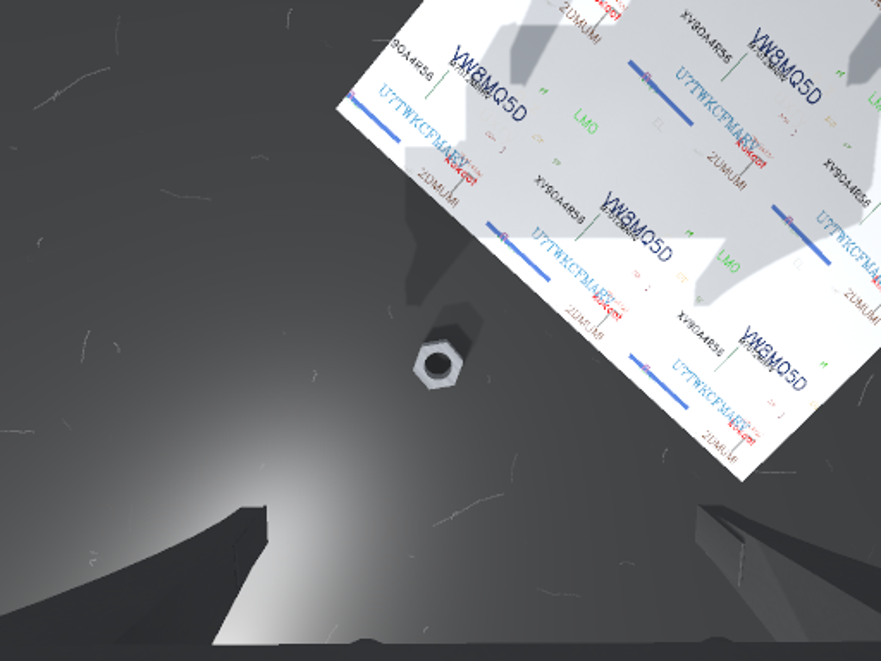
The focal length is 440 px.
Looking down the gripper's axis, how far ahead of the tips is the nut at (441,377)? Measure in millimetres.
64 millimetres
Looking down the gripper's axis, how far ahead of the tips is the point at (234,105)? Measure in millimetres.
69 millimetres
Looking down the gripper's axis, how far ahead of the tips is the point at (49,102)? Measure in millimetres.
68 millimetres
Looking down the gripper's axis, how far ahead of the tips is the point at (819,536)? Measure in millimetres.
71 millimetres
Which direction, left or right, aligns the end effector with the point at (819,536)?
Right
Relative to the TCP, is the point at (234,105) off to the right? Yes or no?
No
